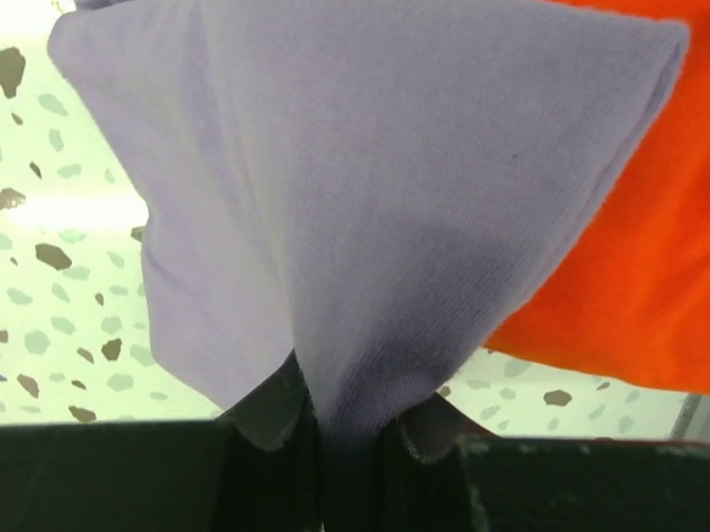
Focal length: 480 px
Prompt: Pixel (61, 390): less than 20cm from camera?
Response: nope

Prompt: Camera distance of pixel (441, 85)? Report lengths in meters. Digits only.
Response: 0.087

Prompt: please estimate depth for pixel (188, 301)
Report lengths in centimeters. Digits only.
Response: 25.6

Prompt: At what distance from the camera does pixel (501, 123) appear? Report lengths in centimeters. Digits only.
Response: 8.3

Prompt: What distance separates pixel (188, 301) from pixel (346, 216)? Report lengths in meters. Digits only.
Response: 0.186

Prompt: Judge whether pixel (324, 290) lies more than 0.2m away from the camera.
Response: nope

